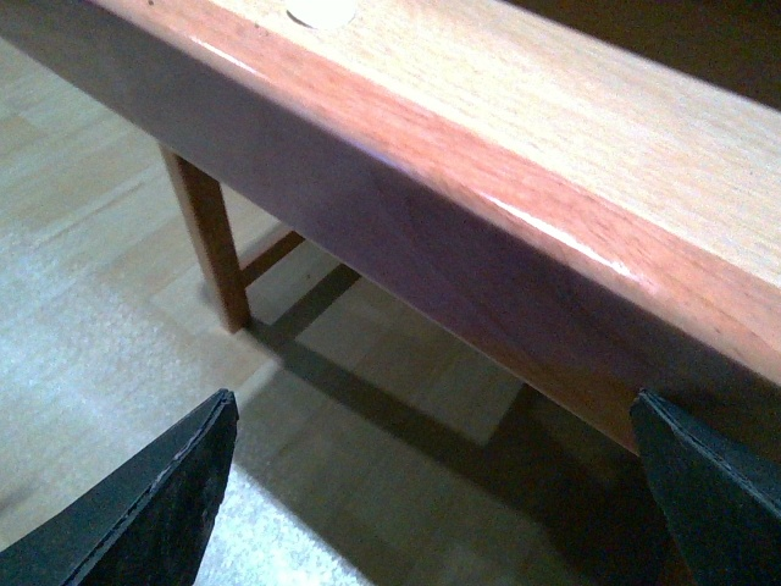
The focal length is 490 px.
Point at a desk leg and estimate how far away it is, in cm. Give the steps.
Position in the image: (199, 192)
Edge pixels: (191, 241), (230, 228)
Apparent size = √((230 − 191)² + (241 − 228)²) = 41 px
Physical size ≈ 5.7 cm
Depth = focal length × physical size ÷ apparent size = 490 × 5.7 ÷ 41 = 68.1 cm
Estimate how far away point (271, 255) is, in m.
0.83
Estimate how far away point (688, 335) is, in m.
0.09
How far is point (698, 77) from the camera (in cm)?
17.7
